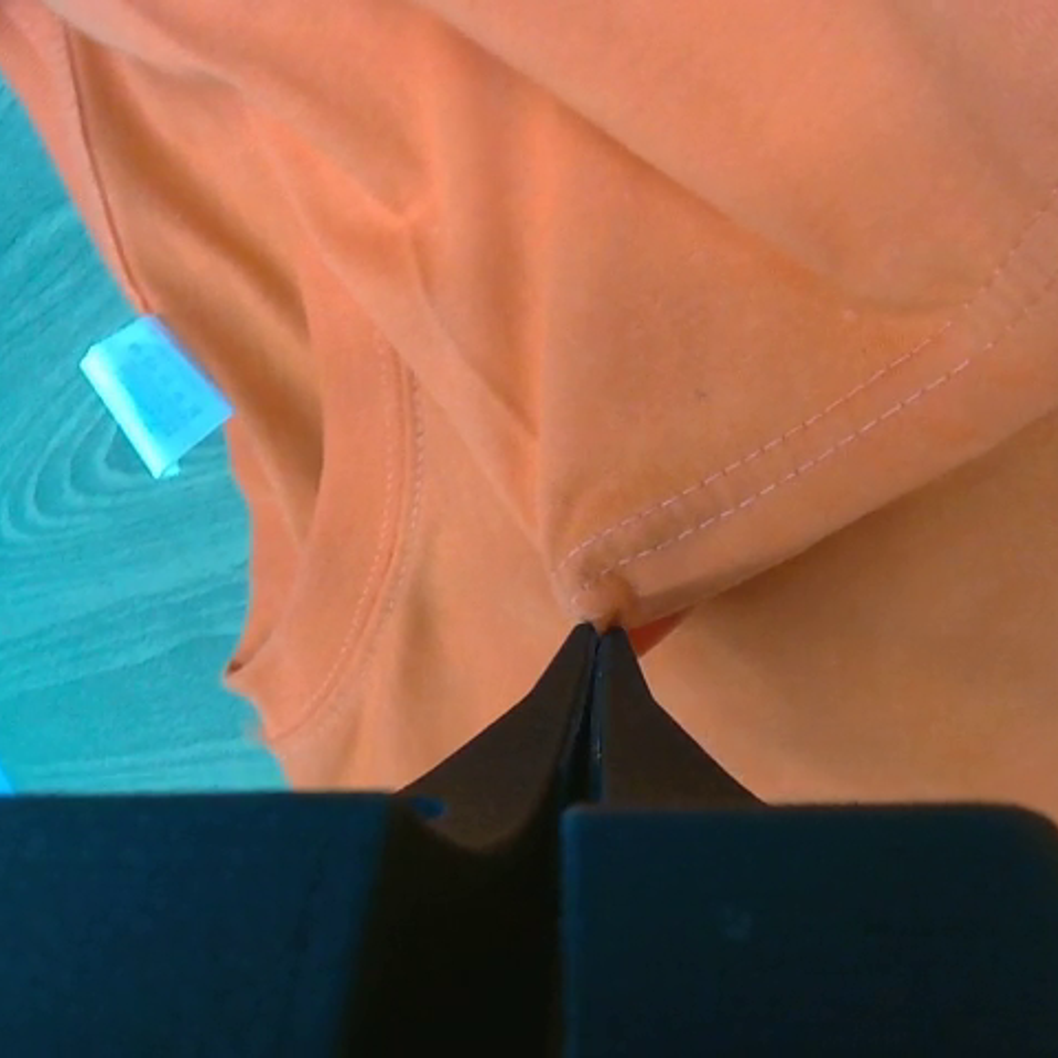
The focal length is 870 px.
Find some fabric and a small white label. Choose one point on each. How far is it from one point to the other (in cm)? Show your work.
Fabric: pixel (865, 347), depth ≈ 12.9 cm
Small white label: pixel (166, 406), depth ≈ 17.3 cm
Offset across the image ≈ 12.9 cm
Depth offset = 17.3 − 12.9 = 4.4 cm
Total distance = √(offset across the image² + depth offset²) = √(12.9² + 4.4²) = 13.6 cm
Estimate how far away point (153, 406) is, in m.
0.171
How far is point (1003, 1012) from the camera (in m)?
0.029
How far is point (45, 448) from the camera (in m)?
0.259
